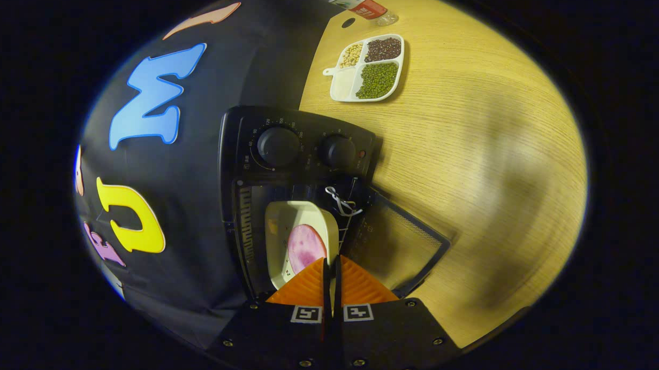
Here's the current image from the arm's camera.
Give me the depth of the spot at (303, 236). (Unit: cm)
The spot at (303, 236) sits about 16.8 centimeters away.
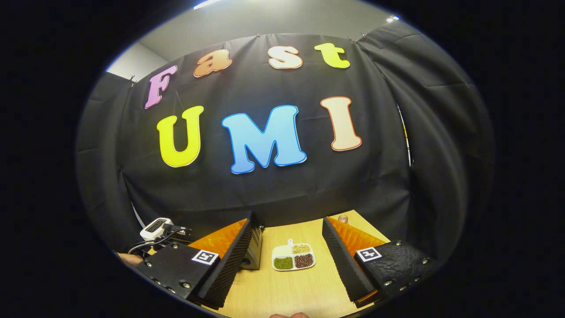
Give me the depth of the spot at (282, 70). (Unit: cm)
The spot at (282, 70) sits about 56.5 centimeters away.
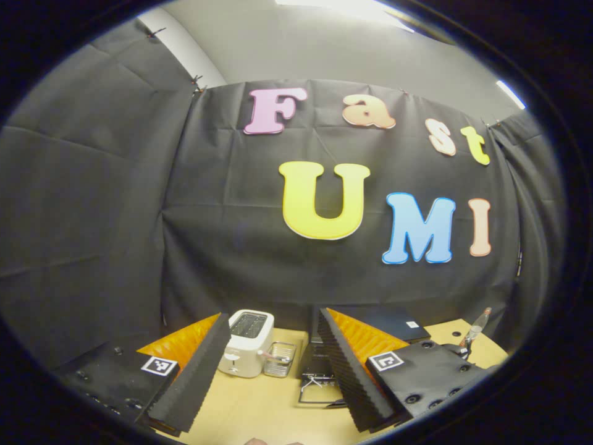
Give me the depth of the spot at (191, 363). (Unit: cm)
The spot at (191, 363) sits about 6.4 centimeters away.
